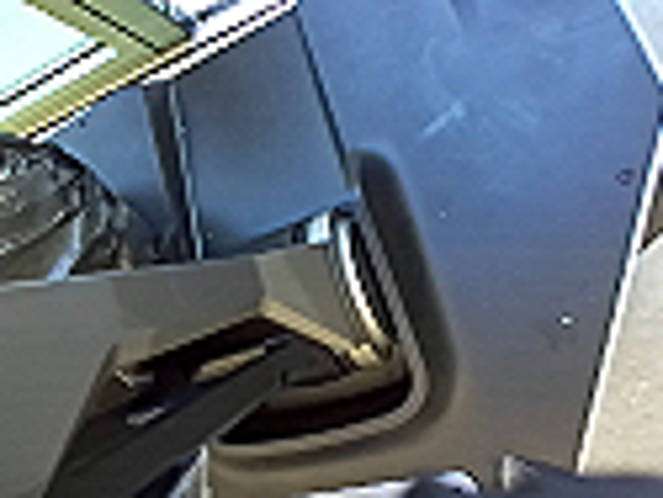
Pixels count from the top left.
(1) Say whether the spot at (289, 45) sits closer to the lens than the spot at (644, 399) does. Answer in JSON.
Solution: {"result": true}
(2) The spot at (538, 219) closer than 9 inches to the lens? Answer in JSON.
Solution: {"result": false}
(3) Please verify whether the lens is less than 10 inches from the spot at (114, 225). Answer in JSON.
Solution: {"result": false}
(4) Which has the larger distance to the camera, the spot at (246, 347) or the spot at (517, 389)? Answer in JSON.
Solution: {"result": "spot at (517, 389)"}
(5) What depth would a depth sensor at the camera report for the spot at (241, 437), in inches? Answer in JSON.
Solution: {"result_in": 16.3}
